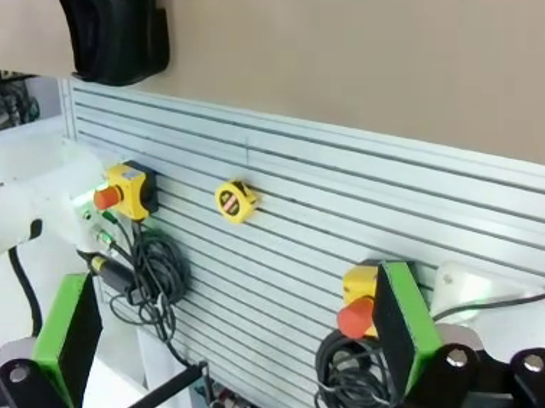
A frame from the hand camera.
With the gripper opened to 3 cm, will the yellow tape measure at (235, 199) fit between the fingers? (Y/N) N
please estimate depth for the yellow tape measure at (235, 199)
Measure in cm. 73.9
